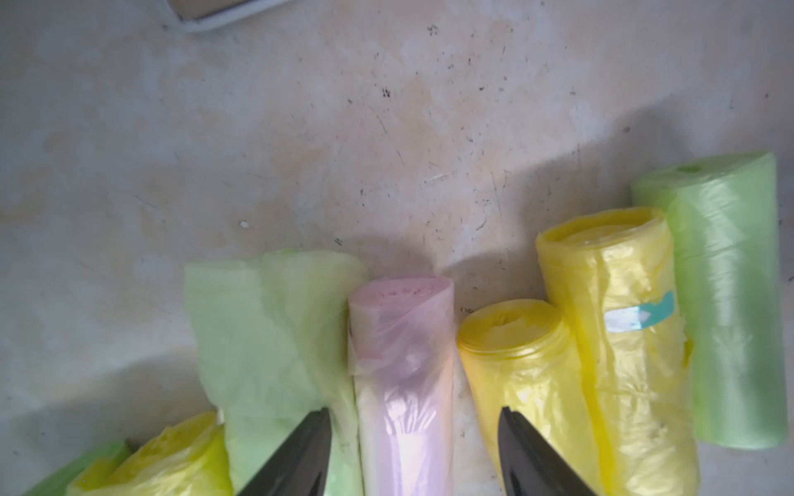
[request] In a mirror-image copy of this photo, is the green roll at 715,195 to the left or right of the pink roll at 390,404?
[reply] left
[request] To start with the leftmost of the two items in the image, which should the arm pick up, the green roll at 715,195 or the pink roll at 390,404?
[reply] the pink roll
